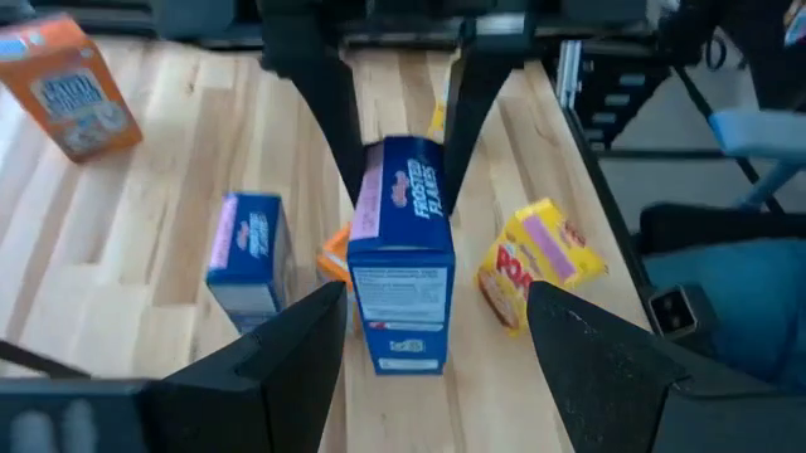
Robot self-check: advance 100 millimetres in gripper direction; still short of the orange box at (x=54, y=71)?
Yes.
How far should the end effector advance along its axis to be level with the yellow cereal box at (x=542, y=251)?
189 millimetres.
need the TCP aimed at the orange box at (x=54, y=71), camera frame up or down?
Up.
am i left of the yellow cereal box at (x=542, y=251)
Yes.
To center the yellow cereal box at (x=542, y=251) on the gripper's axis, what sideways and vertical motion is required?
93 millimetres to the right / 65 millimetres down.
